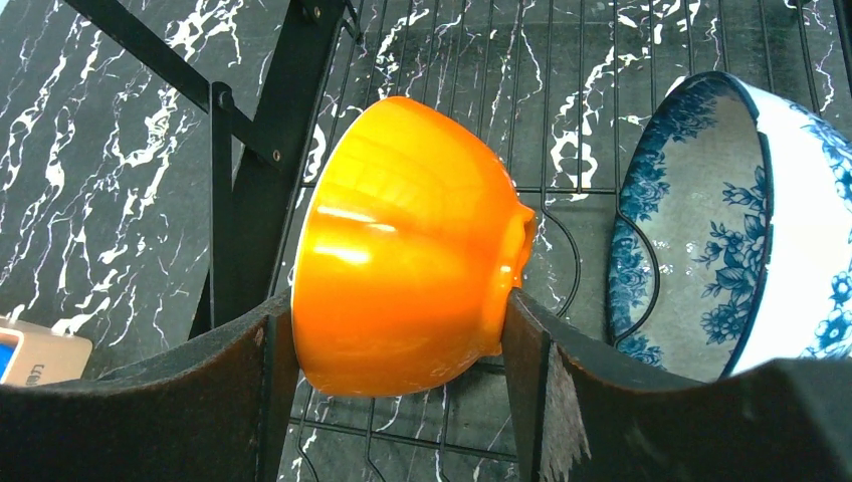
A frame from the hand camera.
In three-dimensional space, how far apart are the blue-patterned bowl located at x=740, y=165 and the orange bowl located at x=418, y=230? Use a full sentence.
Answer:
The distance of the blue-patterned bowl located at x=740, y=165 from the orange bowl located at x=418, y=230 is about 14.0 cm.
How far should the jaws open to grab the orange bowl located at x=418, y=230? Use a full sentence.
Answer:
A grasp on the orange bowl located at x=418, y=230 requires a jaw opening of about 6.3 cm.
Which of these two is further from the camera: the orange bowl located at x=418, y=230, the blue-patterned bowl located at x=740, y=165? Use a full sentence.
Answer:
Between the orange bowl located at x=418, y=230 and the blue-patterned bowl located at x=740, y=165, the object deeper in the scene is the blue-patterned bowl.
